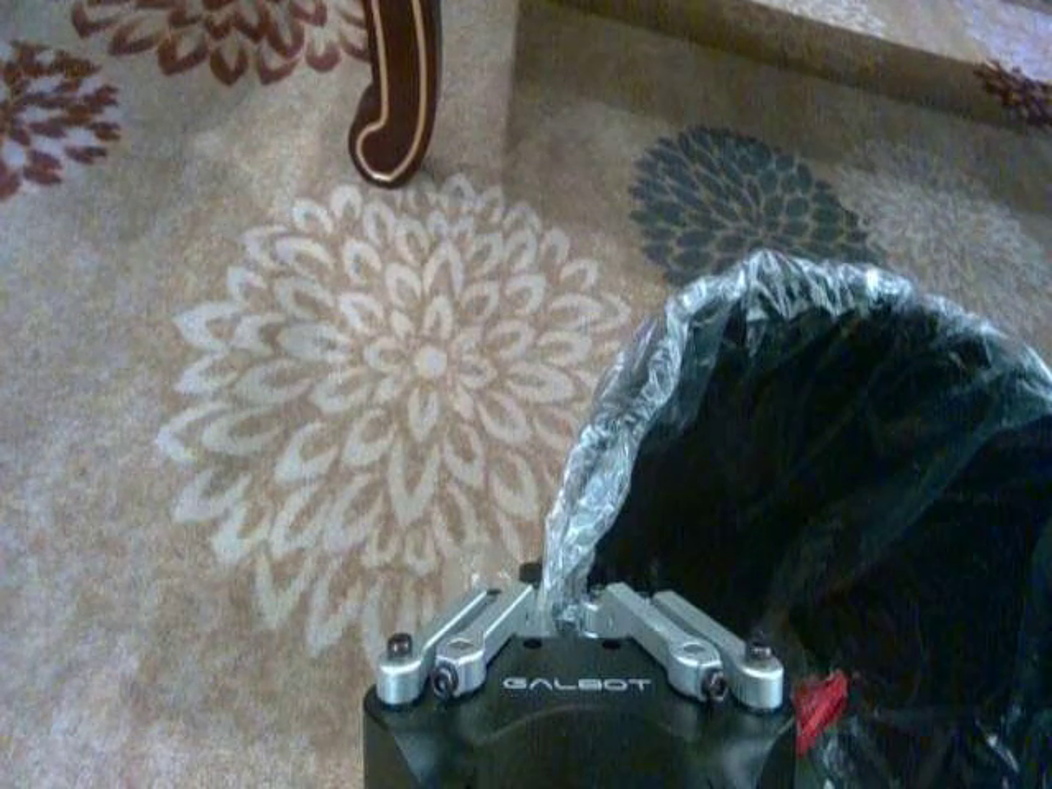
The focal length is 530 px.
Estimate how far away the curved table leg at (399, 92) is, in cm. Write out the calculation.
True span: about 7.2 cm
Opposite edges: (367, 89), (438, 96)
Span in the image = sqrt((438 - 367)^2 + (96 - 89)^2) = 71 px
Distance from the camera = focal length * true span / span in the image = 530 * 7.2 / 71 = 53.7 cm
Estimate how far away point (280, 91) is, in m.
0.646
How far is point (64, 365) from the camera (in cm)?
43.5
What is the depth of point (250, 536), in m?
0.401
